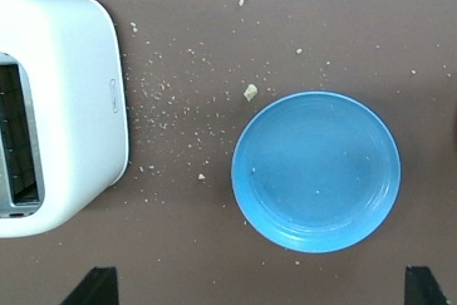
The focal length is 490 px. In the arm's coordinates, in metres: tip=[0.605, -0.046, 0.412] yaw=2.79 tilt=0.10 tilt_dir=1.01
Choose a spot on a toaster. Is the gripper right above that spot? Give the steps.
Toaster: at (37, 50)
Where the gripper would land: (292, 79)
Error right in the image ≈ -0.213 m
Error up in the image ≈ 0.055 m
Image right, in the arm's axes = (cos(yaw), sin(yaw)) = (cos(2.79), sin(2.79)) = (-0.939, 0.344)
Image up, in the arm's axes = (-sin(yaw), cos(yaw)) = (-0.344, -0.939)
Move = error right × image right + error up × image up = -0.213 × (-0.939, 0.344) + 0.055 × (-0.344, -0.939) = (0.181, -0.125) m
New position = tip + move = (0.605, -0.046) + (0.181, -0.125) = (0.786, -0.171) m
Length of the move = √(0.181² + (-0.125)²) = 0.220 m
Lined up (within 0.02 m)? 0.220 ≥ 0.02, so no
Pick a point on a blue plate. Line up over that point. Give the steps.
Blue plate: at (317, 168)
Where the gripper would land: (292, 79)
Error right in the image ≈ 0.026 m
Error up in the image ≈ -0.109 m
Image right, in the arm's axes = (cos(yaw), sin(yaw)) = (cos(2.79), sin(2.79)) = (-0.939, 0.344)
Image up, in the arm's axes = (-sin(yaw), cos(yaw)) = (-0.344, -0.939)
Move = error right × image right + error up × image up = 0.026 × (-0.939, 0.344) + (-0.109) × (-0.344, -0.939) = (0.013, 0.111) m
New position = tip + move = (0.605, -0.046) + (0.013, 0.111) = (0.618, 0.065) m
Length of the move = √(0.013² + 0.111²) = 0.112 m
Lined up already (within 0.02 m)? 0.112 ≥ 0.02, so no
